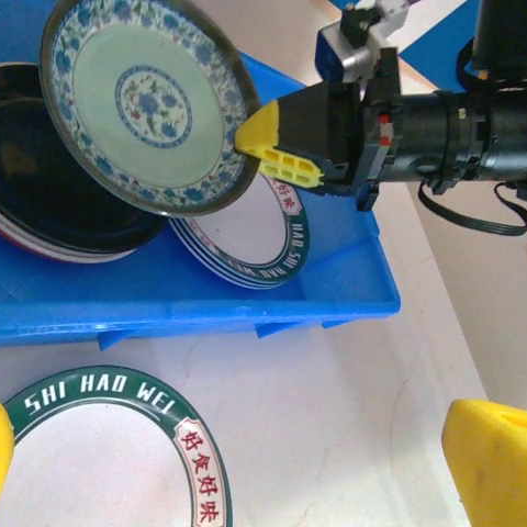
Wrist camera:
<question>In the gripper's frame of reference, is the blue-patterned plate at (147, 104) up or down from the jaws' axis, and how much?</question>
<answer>0.044 metres up</answer>
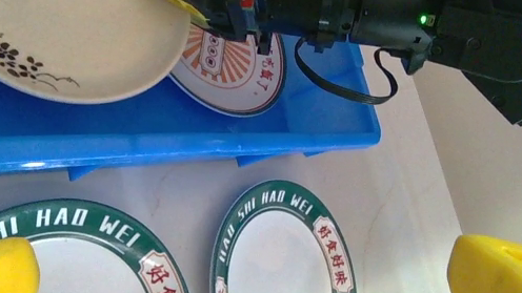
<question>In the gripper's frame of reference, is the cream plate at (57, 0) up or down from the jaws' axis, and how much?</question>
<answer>0.017 metres up</answer>
